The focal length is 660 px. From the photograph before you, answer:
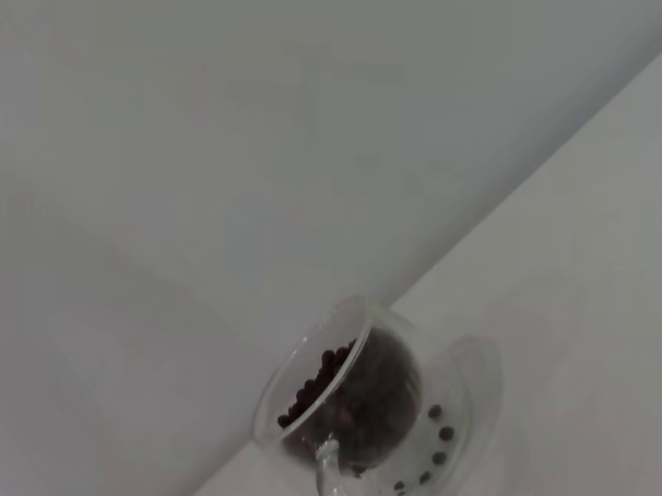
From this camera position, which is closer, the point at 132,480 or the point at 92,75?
the point at 92,75

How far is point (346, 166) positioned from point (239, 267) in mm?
118

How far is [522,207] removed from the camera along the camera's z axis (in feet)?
1.50

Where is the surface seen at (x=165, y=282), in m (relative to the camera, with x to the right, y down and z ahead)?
(-0.131, 0.027, 0.525)

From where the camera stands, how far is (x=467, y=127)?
48.2cm

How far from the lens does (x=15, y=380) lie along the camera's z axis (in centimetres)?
54.4

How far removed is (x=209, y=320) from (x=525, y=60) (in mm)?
312

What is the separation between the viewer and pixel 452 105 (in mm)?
474

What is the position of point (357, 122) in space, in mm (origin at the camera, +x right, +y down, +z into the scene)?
(19, -90, 477)

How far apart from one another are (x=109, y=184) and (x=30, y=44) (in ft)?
0.35

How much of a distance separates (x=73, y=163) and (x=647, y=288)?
383 mm

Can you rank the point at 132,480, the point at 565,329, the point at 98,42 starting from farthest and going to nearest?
the point at 132,480 > the point at 98,42 > the point at 565,329

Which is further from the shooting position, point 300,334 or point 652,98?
point 300,334

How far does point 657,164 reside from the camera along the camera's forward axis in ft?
1.23

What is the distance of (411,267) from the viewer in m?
0.53

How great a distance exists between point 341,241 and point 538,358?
0.681ft

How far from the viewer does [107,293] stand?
20.60 inches

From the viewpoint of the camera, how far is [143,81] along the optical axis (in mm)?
457

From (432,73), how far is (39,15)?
262 millimetres

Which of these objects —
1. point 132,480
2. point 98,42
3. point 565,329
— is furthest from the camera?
point 132,480

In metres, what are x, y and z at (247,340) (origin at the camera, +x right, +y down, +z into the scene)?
(-0.069, 0.076, 0.546)

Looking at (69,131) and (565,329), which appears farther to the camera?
(69,131)

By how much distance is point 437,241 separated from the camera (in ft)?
1.71
